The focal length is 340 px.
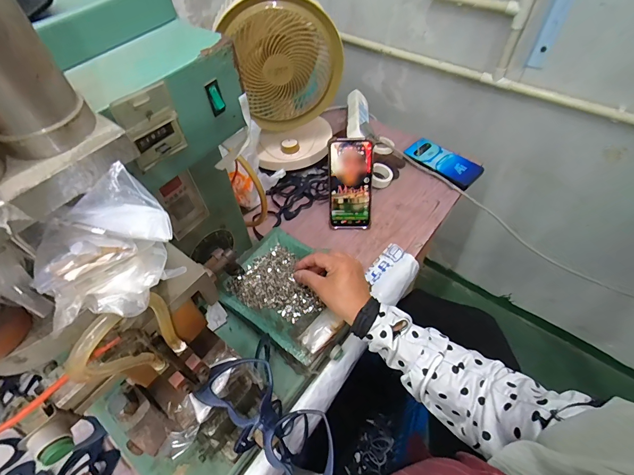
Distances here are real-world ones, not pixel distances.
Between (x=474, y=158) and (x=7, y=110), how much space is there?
1.037 meters

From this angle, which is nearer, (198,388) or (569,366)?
(198,388)

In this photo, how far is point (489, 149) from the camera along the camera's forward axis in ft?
3.038

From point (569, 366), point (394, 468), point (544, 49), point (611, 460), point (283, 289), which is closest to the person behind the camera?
point (611, 460)

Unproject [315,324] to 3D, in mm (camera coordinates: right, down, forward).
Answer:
(-3, 122, 473)

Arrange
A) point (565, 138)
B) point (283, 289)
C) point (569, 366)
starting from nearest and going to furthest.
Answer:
1. point (283, 289)
2. point (565, 138)
3. point (569, 366)

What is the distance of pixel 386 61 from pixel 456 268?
818 millimetres

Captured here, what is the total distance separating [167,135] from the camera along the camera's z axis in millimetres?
276

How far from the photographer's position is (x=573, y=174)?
821mm

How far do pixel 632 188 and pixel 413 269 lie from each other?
591 mm

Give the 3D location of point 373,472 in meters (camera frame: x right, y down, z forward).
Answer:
(0.145, 0.601, 0.866)

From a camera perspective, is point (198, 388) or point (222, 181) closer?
point (198, 388)

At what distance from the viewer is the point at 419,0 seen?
0.785 metres

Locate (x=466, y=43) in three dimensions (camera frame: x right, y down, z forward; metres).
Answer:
(0.346, -0.448, 0.783)

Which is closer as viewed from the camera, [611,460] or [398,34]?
[611,460]

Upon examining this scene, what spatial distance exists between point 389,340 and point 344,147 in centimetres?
32.9

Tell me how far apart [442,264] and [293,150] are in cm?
91.9

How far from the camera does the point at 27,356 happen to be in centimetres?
18.8

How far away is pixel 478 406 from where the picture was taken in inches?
14.99

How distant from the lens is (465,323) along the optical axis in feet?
1.888

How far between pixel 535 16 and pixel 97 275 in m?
0.851

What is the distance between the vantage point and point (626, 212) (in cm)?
82.0

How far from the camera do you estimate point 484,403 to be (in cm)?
37.5
